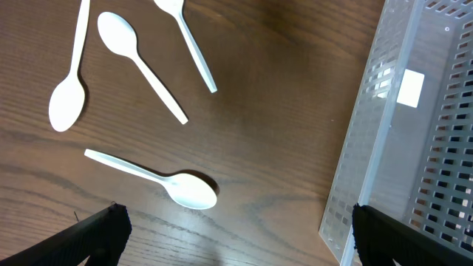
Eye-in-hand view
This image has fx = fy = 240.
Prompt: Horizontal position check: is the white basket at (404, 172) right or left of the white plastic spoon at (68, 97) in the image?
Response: Right

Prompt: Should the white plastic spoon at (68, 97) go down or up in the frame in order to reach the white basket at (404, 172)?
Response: Down

